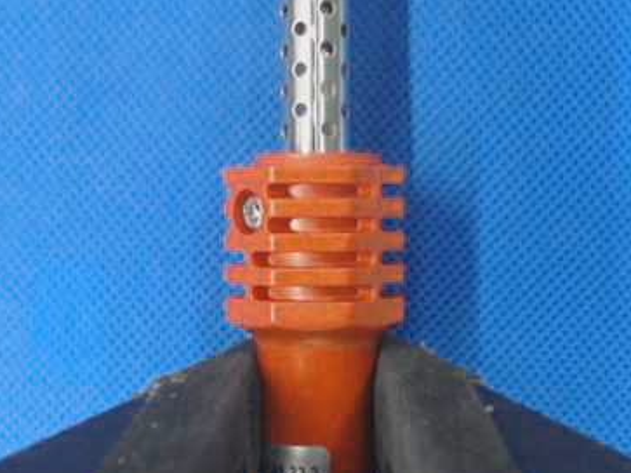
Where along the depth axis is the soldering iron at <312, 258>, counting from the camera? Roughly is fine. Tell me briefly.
The depth at the soldering iron at <312, 258> is 15 cm.
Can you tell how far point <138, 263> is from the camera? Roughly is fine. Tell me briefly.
From the lens, point <138, 263> is about 16 cm away.
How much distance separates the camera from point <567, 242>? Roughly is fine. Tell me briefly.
Looking through the camera, point <567, 242> is about 15 cm away.
